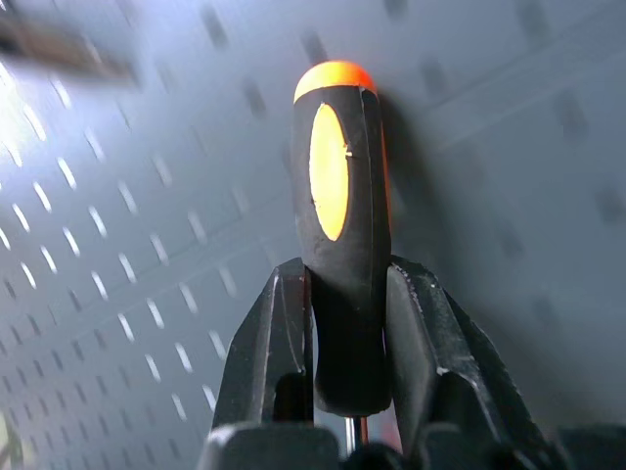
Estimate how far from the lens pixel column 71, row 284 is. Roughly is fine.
17 cm from the camera.
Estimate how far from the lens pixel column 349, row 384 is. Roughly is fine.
9 cm from the camera.
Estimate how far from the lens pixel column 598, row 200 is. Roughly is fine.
9 cm from the camera.
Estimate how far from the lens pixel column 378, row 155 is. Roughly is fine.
9 cm from the camera.
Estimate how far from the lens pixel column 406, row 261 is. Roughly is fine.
9 cm from the camera.
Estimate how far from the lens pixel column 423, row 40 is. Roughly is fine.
10 cm from the camera.
